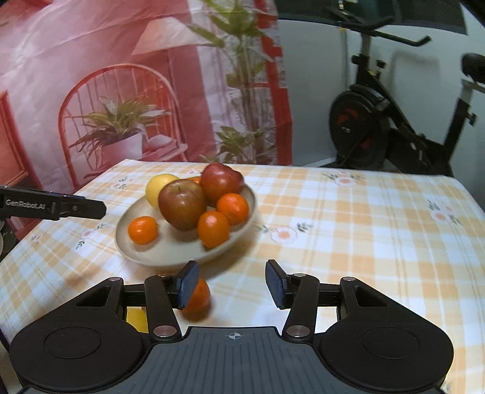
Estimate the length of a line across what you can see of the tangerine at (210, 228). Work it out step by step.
True size ≈ 3.8 cm
Opposite edges: (198, 236), (227, 219)
Size in pixels = √((227 - 198)² + (236 - 219)²) = 34 px
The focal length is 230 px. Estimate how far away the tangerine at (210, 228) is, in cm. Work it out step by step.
Depth = focal length × true size / size in pixels = 230 × 3.8 / 34 = 25.7 cm
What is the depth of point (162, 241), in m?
0.284
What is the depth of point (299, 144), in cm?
140.2
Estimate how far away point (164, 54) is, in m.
0.580
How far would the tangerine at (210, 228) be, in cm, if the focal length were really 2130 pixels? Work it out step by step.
Depth = focal length × true size / size in pixels = 2130 × 3.8 / 34 = 238.1 cm
